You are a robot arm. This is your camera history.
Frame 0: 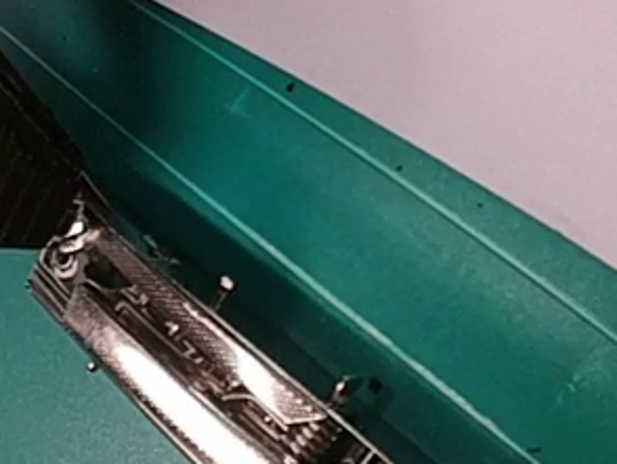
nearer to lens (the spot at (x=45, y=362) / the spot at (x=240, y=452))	the spot at (x=240, y=452)
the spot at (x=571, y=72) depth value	4 inches
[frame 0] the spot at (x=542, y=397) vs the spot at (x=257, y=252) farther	the spot at (x=257, y=252)
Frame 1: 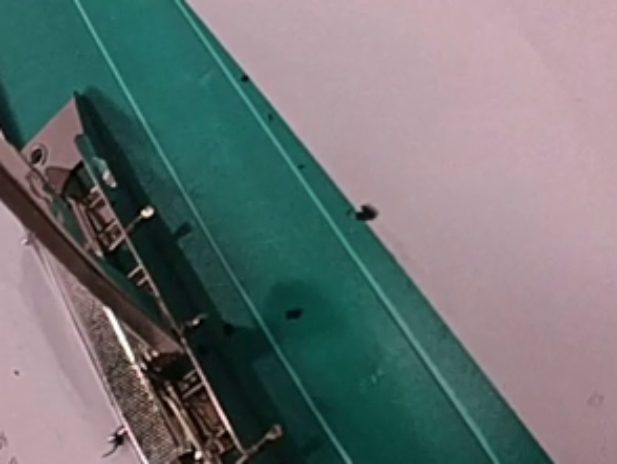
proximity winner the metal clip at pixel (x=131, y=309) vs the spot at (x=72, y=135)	the metal clip at pixel (x=131, y=309)
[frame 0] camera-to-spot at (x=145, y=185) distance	5 inches
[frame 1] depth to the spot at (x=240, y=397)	5 inches
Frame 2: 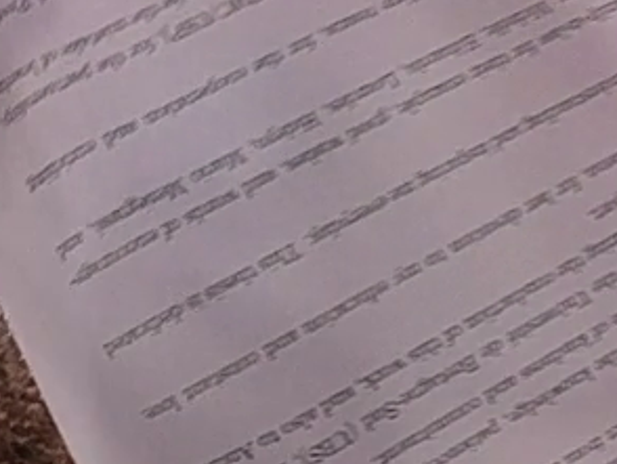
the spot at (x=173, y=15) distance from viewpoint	5 inches
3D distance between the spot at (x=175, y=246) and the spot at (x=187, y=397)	1 inch
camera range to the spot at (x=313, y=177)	5 inches
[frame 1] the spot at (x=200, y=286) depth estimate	5 inches
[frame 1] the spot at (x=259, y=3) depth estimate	5 inches
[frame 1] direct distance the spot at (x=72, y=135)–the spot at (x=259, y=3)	2 inches
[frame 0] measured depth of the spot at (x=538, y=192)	4 inches
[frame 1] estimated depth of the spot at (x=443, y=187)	4 inches
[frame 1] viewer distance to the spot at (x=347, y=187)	5 inches
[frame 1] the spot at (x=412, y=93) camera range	5 inches
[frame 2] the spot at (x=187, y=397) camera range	5 inches
